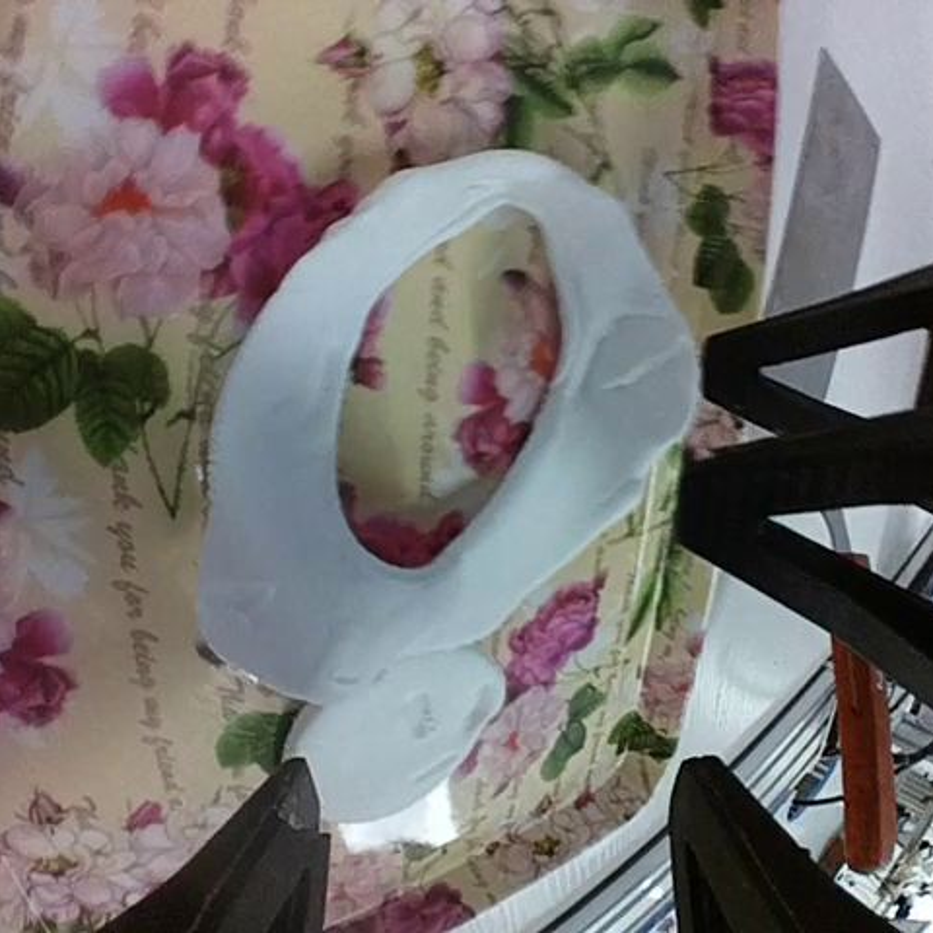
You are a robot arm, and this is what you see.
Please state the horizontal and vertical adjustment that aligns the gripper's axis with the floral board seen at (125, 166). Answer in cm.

The in-plane displacement from the gripper axis to the floral board seen at (125, 166) amounts to 5.7cm to the left and 9.1cm up.

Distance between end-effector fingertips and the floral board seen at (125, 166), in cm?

The straight-line distance between the gripper tips and the floral board seen at (125, 166) is 11.1cm.

